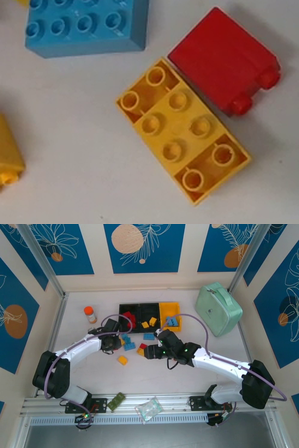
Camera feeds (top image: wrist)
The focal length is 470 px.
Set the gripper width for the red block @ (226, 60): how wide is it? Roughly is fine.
Close to 4 cm.
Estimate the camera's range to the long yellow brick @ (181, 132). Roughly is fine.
It's 21 cm away.
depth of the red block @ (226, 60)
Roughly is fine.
21 cm from the camera.
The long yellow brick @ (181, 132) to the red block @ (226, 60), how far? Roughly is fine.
Looks like 4 cm.
